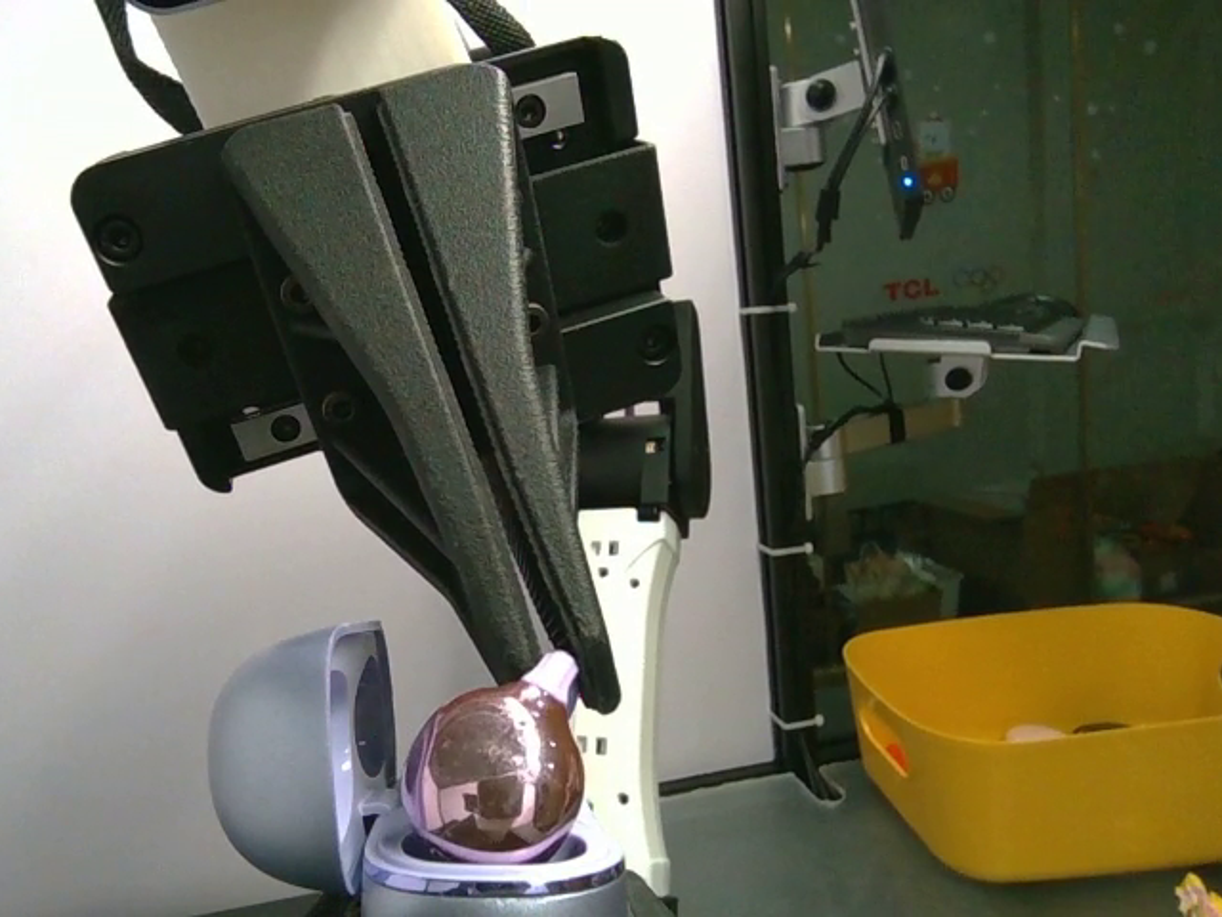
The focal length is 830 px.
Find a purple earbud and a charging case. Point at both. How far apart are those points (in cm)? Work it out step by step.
Purple earbud: pixel (493, 784), depth ≈ 8.0 cm
Charging case: pixel (302, 725), depth ≈ 8.8 cm
Offset in the image plane ≈ 2.0 cm
Depth offset = 8.8 − 8.0 = 0.8 cm
Total distance = √(offset in the image plane² + depth offset²) = √(2.0² + 0.8²) = 2.2 cm
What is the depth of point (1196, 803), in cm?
54.0
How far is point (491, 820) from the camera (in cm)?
7.9
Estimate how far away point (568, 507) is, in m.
0.104
